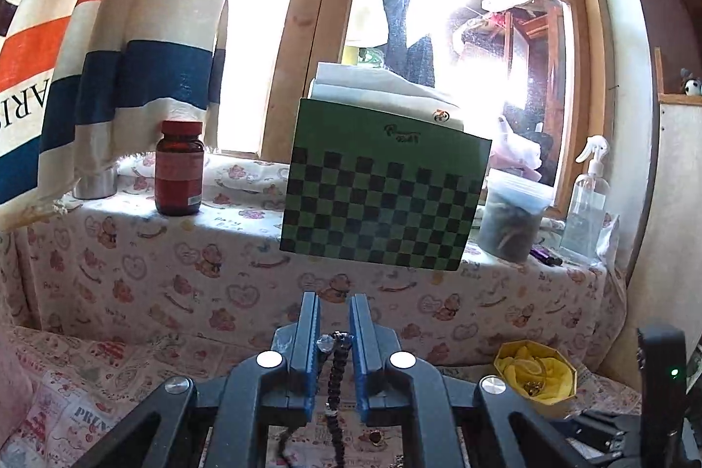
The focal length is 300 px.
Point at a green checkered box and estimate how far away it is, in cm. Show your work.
Location: (381, 195)
Opposite edges: (371, 263), (396, 115)
Size in pixels = sqrt((396 - 371)**2 + (263 - 115)**2) = 150 px
Actual size ~ 13.2 cm
Distance from the camera = focal length * actual size / size in pixels = 300 * 13.2 / 150 = 26.4 cm
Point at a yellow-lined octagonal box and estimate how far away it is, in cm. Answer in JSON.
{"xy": [536, 370], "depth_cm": 27.8}
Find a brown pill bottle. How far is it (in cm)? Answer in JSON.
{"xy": [179, 166], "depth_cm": 28.3}
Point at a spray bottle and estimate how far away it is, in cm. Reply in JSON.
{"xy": [587, 199], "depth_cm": 35.1}
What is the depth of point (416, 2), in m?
0.695
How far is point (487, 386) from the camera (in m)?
0.061
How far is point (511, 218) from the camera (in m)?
0.322
